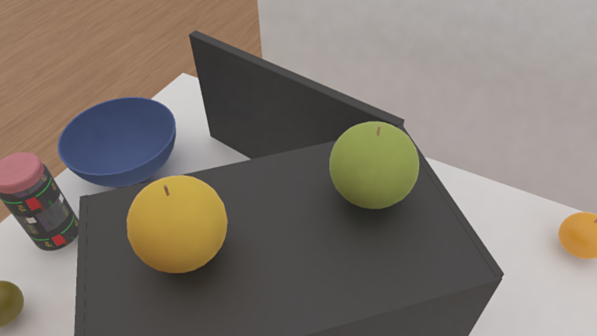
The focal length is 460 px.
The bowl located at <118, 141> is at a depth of 778 mm.
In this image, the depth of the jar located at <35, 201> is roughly 568 mm.
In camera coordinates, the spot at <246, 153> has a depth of 753 mm.
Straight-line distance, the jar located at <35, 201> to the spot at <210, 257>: 327 mm.
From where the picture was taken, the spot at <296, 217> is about 426 mm away.
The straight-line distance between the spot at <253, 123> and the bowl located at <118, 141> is 257 mm.
